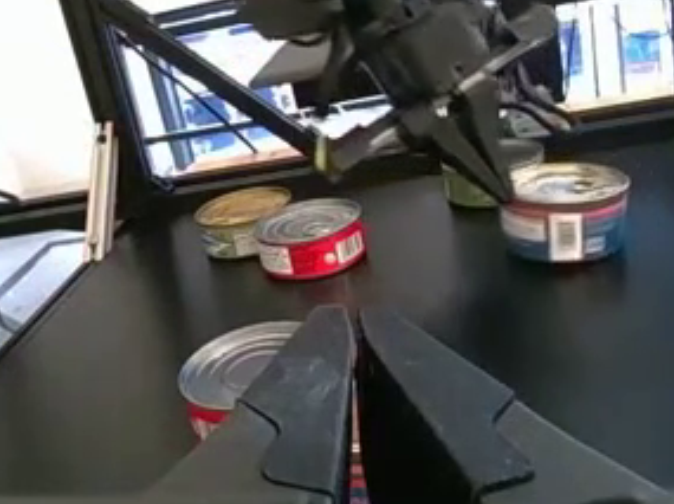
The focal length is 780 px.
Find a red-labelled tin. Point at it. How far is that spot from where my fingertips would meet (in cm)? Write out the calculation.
Where the fingertips would meet: at (365, 340), depth ~ 10.9 cm
Red-labelled tin: at (310, 237), depth ~ 56.2 cm
Ahead = object depth - fingertip depth = 56.2 - 10.9 = 45.3 cm
Right of the fingertips ~ 0.4 cm
Down from the fingertips ~ 0.3 cm
Distance = sqrt(ahead**2 + right**2 + down**2) = sqrt(45.3**2 + 0.4**2 + 0.3**2) = 45.3 cm
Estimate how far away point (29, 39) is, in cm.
276.2
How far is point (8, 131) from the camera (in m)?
2.868
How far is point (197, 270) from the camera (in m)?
0.637
